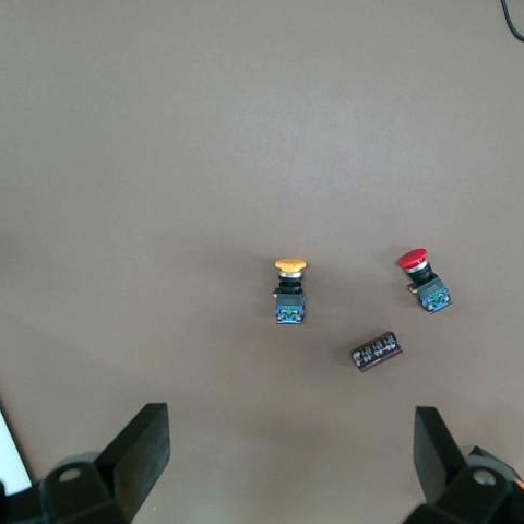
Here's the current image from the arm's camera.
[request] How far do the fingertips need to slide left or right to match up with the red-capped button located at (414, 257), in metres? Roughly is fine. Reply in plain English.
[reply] To be in line with the red-capped button located at (414, 257), the fingertips should slide 0.13 m to the right.
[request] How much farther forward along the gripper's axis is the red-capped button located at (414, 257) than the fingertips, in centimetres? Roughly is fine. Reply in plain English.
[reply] The approach-axis offset between the TCP and the red-capped button located at (414, 257) is 37 cm.
